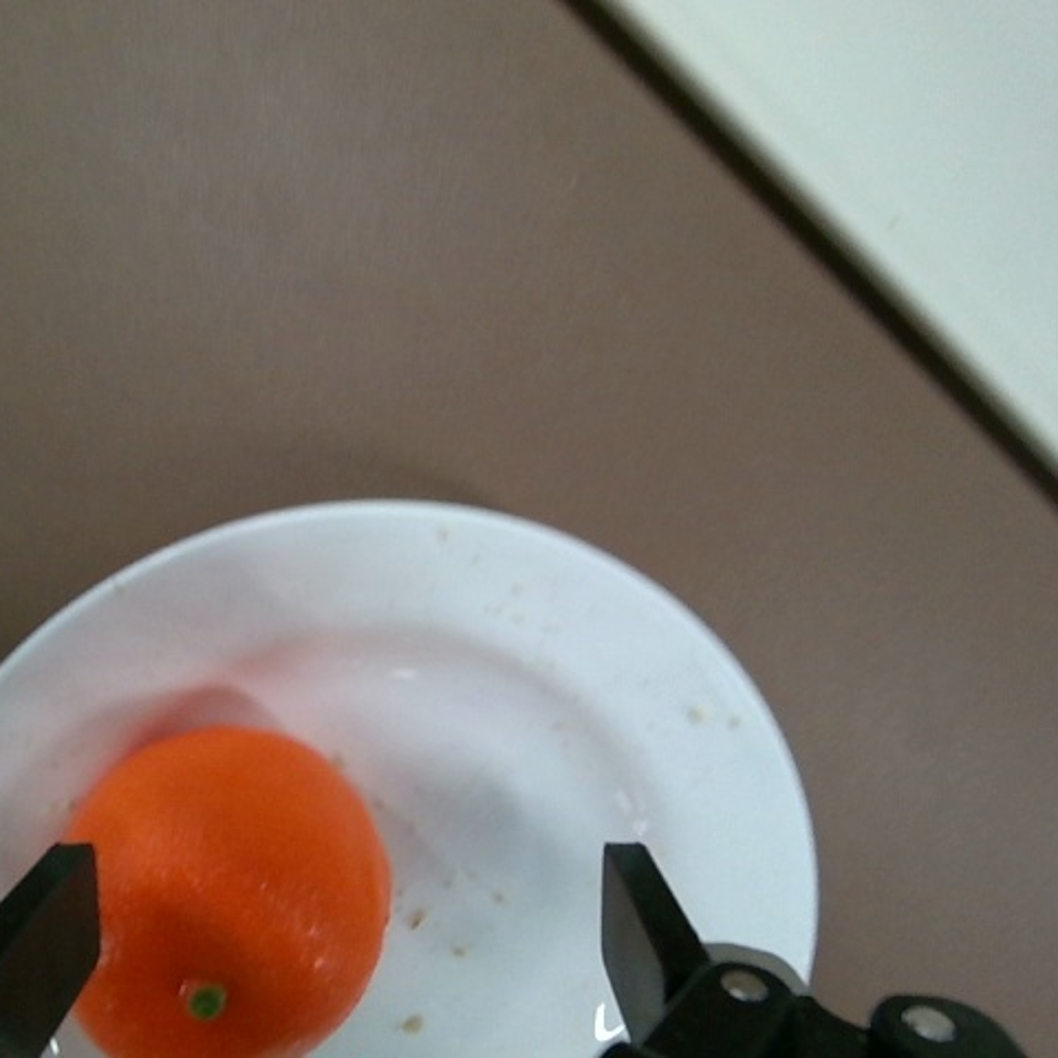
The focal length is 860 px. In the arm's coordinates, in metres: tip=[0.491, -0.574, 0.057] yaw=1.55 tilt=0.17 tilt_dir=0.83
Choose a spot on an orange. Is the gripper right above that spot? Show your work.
Orange: pixel (239, 849)
Spot straight below the gripper: (349, 839)
Error right in the image ≈ -0.021 m
Error up in the image ≈ 0.006 m
Image right, in the arm's axes = (cos(yaw), sin(yaw)) = (cos(1.55), sin(1.55)) = (0.021, 1.000)
Image up, in the arm's axes = (-sin(yaw), cos(yaw)) = (-1.000, 0.021)
Move = error right × image right + error up × image up = -0.021 × (0.021, 1.000) + 0.006 × (-1.000, 0.021) = (-0.006, -0.021) m
Target = tip + move = (0.491, -0.574) + (-0.006, -0.021) = (0.485, -0.595) m
Length of the move = √((-0.006)² + (-0.021)²) = 0.022 m
Lined up (within 0.02 m)? 0.022 ≥ 0.02, so no
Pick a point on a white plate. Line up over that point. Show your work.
White plate: pixel (527, 710)
Spot straight below the gripper: (349, 839)
Error right in the image ≈ 0.048 m
Error up in the image ≈ 0.009 m
Image right, in the arm's axes = (cos(yaw), sin(yaw)) = (cos(1.55), sin(1.55)) = (0.021, 1.000)
Image up, in the arm's axes = (-sin(yaw), cos(yaw)) = (-1.000, 0.021)
Move = error right × image right + error up × image up = 0.048 × (0.021, 1.000) + 0.009 × (-1.000, 0.021) = (-0.008, 0.048) m
Target = tip + move = (0.491, -0.574) + (-0.008, 0.048) = (0.483, -0.526) m
Length of the move = √((-0.008)² + 0.048²) = 0.049 m
Already lined up (within 0.02 m)? 0.049 ≥ 0.02, so no
